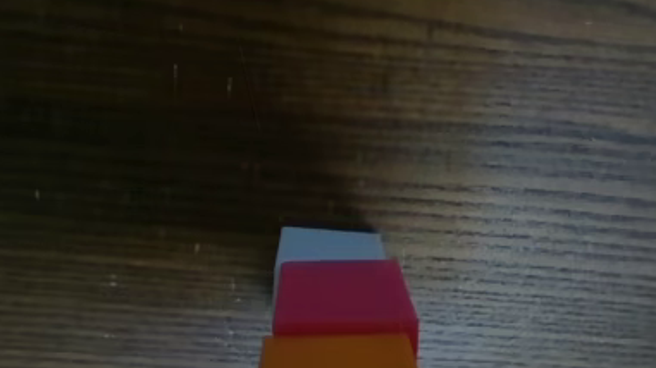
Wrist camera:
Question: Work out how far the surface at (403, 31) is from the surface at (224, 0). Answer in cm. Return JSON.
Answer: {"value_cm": 4.2}

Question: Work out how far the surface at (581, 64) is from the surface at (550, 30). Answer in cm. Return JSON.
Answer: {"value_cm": 1.2}

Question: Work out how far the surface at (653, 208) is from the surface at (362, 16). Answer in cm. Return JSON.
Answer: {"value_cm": 9.2}

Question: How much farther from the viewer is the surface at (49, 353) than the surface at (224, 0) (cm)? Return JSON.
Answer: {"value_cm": 2.1}

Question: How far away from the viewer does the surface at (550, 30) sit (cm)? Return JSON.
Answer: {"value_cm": 13.5}

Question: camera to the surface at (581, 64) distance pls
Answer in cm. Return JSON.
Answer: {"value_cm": 13.7}

